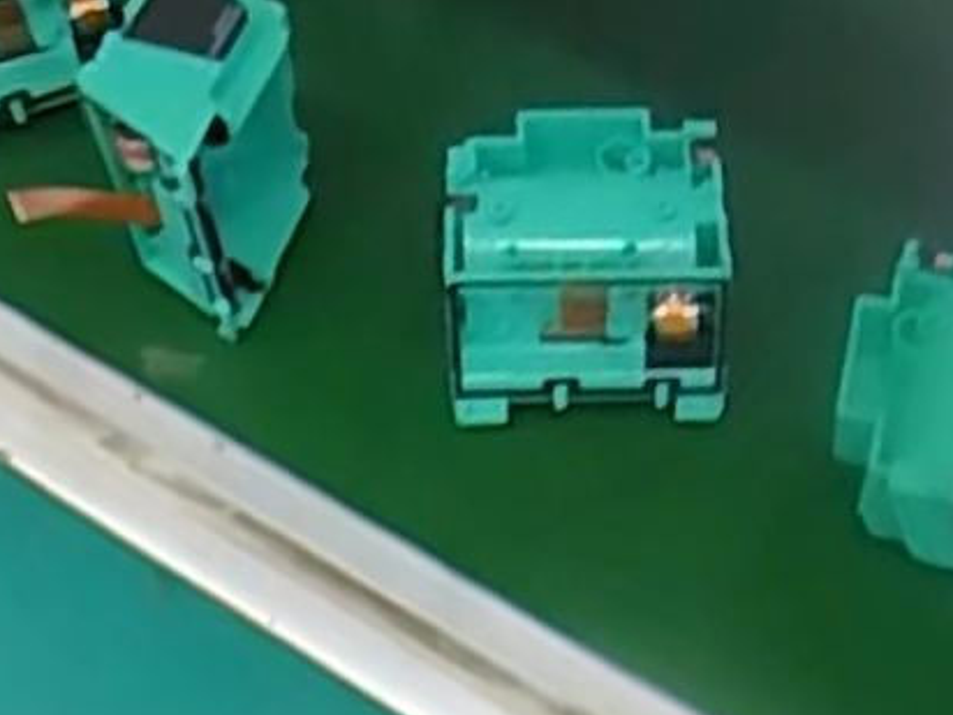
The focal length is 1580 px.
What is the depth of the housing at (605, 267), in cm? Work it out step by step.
Endpoints: (565, 108), (565, 411)
Real span ~ 8.2 cm
Span in the image = 411 - 108 = 303 px
Depth = focal length * real span / span in the image = 1580 * 8.2 / 303 = 42.8 cm
